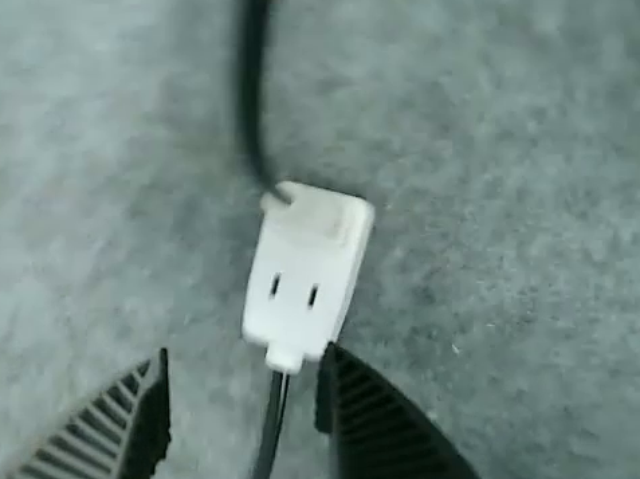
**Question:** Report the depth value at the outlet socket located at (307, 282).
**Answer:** Approximately 19.0 cm

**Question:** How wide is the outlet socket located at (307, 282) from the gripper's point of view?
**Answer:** Approximately 3.3 cm

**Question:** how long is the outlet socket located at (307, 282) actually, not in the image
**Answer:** Approximately 5.9 cm

